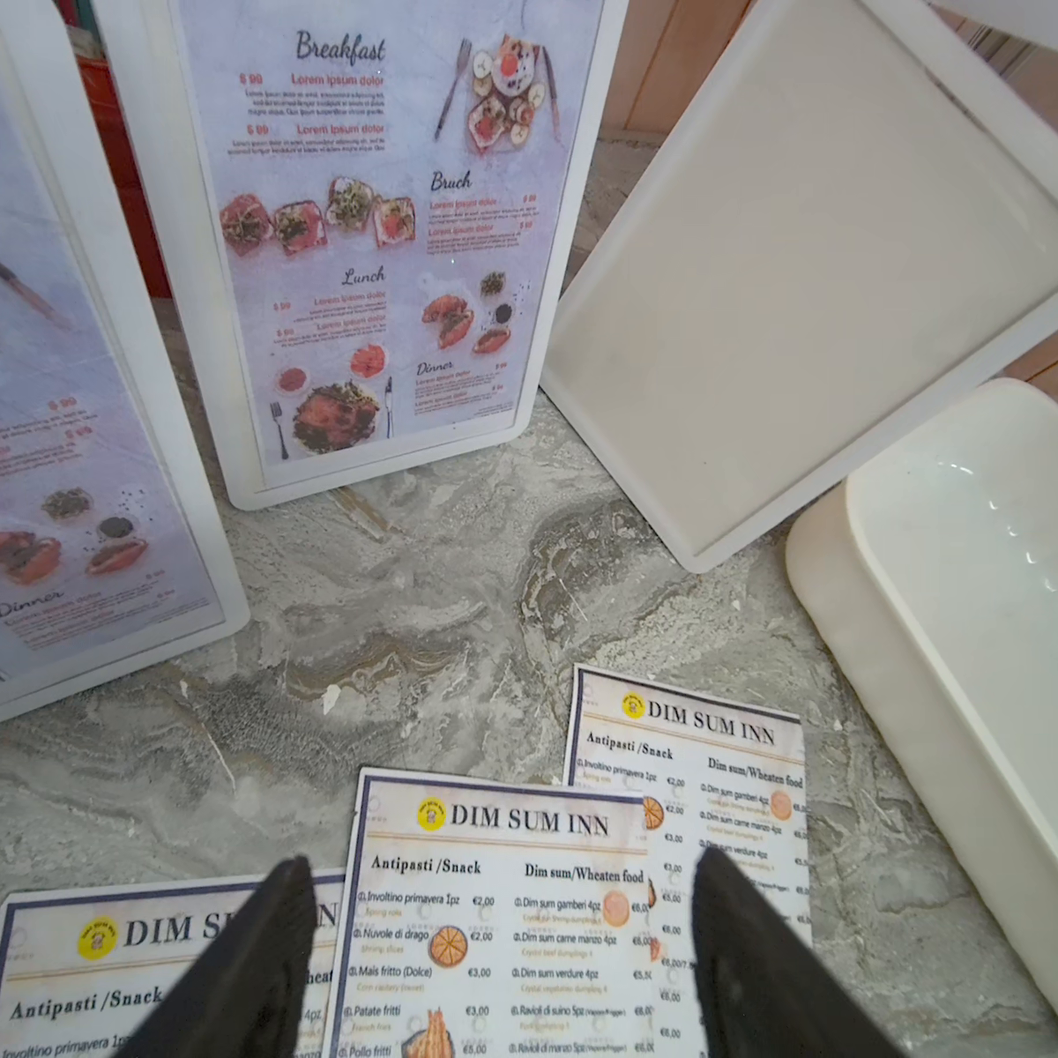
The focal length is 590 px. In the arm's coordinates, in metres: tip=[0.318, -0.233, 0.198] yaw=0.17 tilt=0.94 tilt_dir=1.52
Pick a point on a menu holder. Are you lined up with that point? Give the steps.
Menu holder: at (367, 145)
Spot straight below the gripper: (383, 851)
Gap right in the picture ≈ -0.037 m
Gap up in the picture ≈ 0.202 m
Picture right, in the arm's axes = (cos(yaw), sin(yaw)) = (cos(0.17), sin(0.17)) = (0.986, 0.169)
Picture up, in the arm's axes = (-sin(yaw), cos(yaw)) = (-0.169, 0.986)
Move = gap right · picture right + gap up · picture up = -0.037 · (0.986, 0.169) + 0.202 · (-0.169, 0.986) = (-0.071, 0.193) m
New position = tip + move = (0.318, -0.233) + (-0.071, 0.193) = (0.247, -0.040) m
Length of the move = √((-0.071)² + 0.193²) = 0.206 m
Lined up (within 0.02 m)? 0.206 ≥ 0.02, so no
